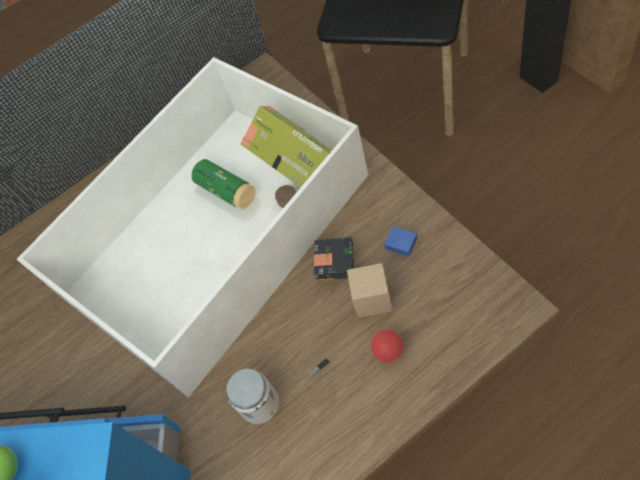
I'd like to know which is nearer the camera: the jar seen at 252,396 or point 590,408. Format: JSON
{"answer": "jar seen at 252,396"}

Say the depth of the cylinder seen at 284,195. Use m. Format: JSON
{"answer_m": 1.49}

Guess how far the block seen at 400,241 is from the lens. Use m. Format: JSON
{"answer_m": 1.39}

